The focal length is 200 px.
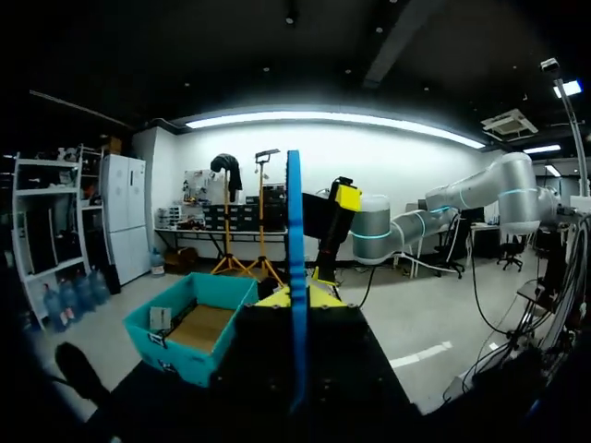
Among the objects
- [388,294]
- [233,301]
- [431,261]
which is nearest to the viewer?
[233,301]

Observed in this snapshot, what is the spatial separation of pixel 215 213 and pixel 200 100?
2.097 metres

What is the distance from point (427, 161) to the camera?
3007mm

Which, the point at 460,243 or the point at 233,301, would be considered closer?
the point at 233,301

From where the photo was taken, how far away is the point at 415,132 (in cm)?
297.7

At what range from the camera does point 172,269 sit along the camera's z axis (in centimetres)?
277.4

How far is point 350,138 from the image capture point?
3.009 m

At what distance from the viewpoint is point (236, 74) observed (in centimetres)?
253.4

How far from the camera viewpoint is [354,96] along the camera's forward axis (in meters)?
2.683

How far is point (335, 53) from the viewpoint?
210.3 centimetres

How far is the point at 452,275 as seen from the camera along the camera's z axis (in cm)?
233.0

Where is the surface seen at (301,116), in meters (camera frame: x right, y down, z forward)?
(0.023, -1.557, 2.746)

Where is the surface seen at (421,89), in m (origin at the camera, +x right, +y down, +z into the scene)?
(2.282, -2.401, 2.523)

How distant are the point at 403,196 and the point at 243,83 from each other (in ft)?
11.073

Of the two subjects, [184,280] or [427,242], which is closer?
[184,280]

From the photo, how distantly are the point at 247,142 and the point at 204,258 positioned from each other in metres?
2.217

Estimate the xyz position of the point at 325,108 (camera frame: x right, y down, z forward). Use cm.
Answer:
(39.0, -165.9, 263.3)

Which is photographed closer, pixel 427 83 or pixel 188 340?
pixel 188 340

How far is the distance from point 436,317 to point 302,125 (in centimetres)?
331.6

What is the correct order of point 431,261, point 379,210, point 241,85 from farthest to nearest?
1. point 431,261
2. point 241,85
3. point 379,210

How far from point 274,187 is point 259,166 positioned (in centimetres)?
39.2

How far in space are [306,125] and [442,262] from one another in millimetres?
3394

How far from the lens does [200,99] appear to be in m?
2.670
